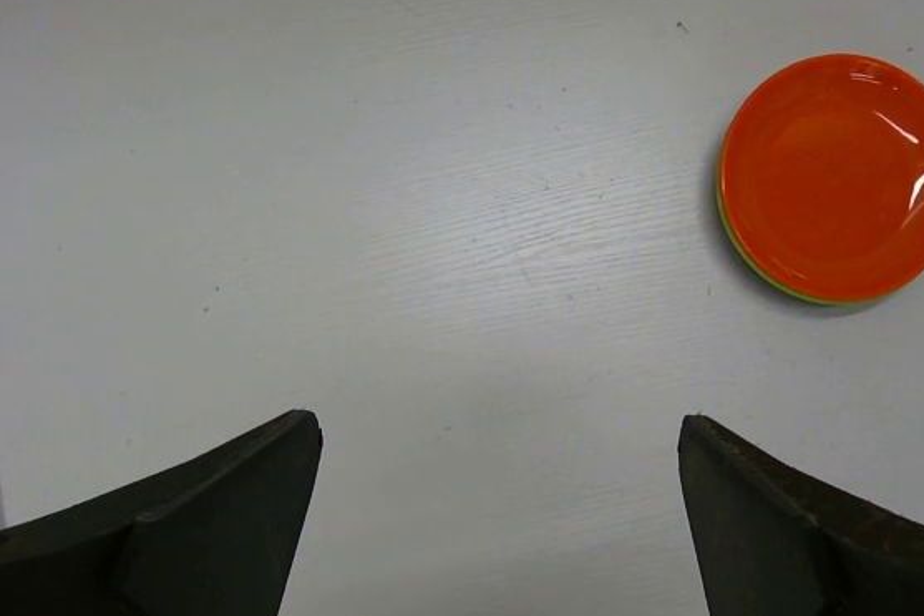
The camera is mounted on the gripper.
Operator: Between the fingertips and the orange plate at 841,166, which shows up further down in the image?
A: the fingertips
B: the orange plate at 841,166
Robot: A
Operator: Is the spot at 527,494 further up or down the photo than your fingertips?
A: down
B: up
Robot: A
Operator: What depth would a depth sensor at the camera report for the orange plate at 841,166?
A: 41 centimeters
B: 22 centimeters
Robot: A
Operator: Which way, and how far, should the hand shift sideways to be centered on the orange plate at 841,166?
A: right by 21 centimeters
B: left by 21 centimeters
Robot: A
